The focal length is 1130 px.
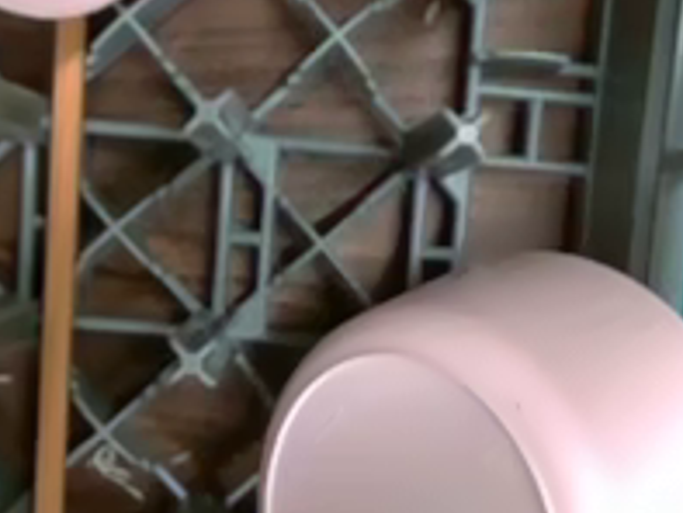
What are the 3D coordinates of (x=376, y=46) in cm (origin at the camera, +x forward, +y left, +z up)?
(31.0, -1.0, 5.5)

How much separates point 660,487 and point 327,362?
7.3 centimetres

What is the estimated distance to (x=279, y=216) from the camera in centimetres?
30.9

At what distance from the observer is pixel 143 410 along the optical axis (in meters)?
0.309

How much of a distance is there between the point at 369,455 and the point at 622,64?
12.8 centimetres

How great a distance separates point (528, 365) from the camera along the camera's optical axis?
209 mm

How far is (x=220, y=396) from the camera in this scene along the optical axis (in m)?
0.312

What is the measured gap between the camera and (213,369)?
0.307 meters

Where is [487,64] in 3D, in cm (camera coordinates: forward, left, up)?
(30.7, -3.9, 5.0)

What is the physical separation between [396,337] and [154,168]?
0.111 meters

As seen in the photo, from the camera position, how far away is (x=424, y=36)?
311 mm

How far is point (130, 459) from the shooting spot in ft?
1.013

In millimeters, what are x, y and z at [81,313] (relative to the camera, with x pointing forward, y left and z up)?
(306, 70, -16)

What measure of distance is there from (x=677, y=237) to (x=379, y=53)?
98 millimetres

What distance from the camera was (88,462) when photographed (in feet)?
1.011

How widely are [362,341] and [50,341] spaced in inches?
3.93

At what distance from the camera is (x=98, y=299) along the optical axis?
0.307m
